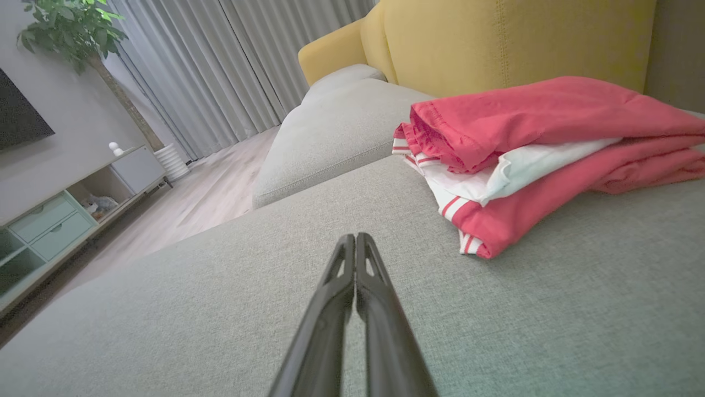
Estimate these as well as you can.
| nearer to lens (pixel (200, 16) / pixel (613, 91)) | Pixel (613, 91). |
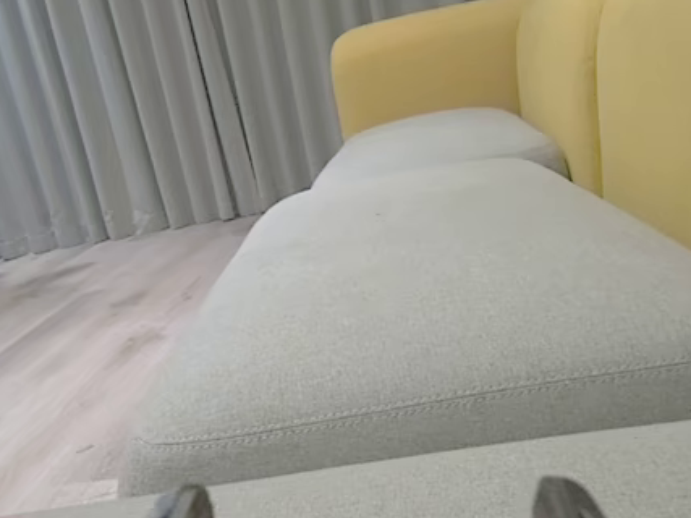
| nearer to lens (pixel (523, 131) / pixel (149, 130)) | Pixel (523, 131). |
